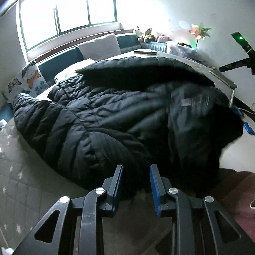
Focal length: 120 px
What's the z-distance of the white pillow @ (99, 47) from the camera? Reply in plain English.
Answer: About 1.58 meters from the camera.
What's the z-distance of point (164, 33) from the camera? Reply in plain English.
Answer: About 1.64 meters from the camera.
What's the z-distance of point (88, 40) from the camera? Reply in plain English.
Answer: About 1.76 meters from the camera.
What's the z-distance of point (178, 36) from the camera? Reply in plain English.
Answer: About 1.49 meters from the camera.
